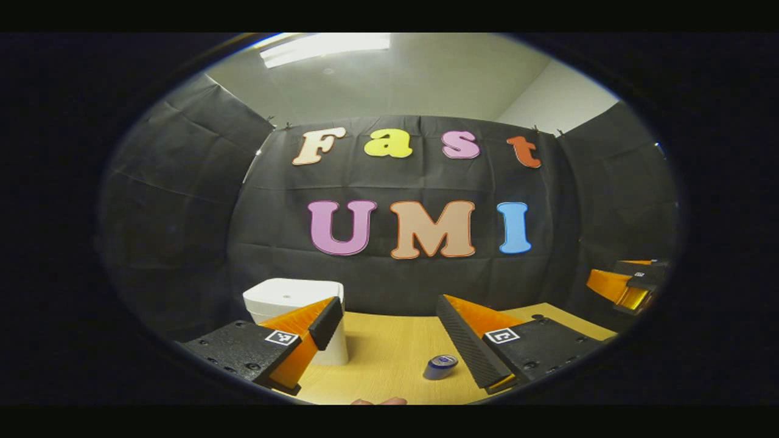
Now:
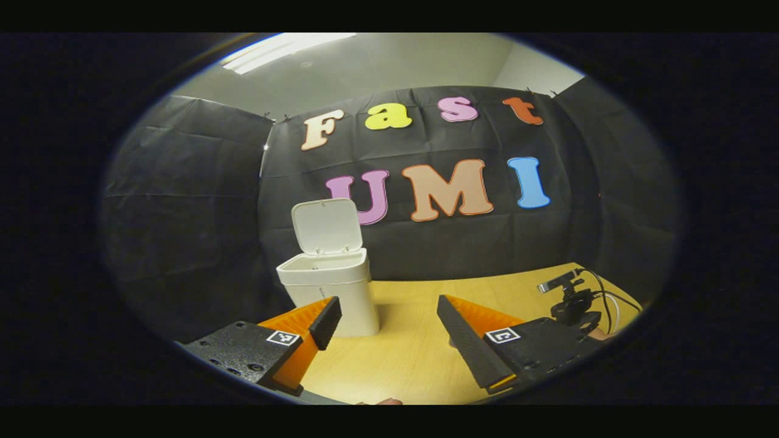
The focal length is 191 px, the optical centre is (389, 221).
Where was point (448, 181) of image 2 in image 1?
[435, 221]
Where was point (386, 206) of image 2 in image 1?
[367, 239]
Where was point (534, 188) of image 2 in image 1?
[518, 234]
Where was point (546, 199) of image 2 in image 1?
[528, 245]
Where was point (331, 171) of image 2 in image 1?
[317, 194]
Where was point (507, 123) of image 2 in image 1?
[506, 164]
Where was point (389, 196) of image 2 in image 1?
[372, 229]
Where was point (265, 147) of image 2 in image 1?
[257, 153]
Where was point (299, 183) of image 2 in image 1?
[281, 200]
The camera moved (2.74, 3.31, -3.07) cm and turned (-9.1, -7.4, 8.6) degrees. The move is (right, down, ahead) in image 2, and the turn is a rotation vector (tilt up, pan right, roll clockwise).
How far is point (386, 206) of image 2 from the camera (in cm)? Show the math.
Same point in image 1: (367, 239)
Lens distortion: small
With the camera's turn undone = (367, 239) rotated by (9.1, 7.4, -8.6) degrees = (392, 210)
Disparity in x = 392 − 386 = 6 px, too small to triangulate
Depth by eye ≈ 81.7 cm
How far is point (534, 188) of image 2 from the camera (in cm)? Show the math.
Same point in image 1: (518, 234)
Lens distortion: too large to triangulate
Depth by eye ≈ 65.4 cm
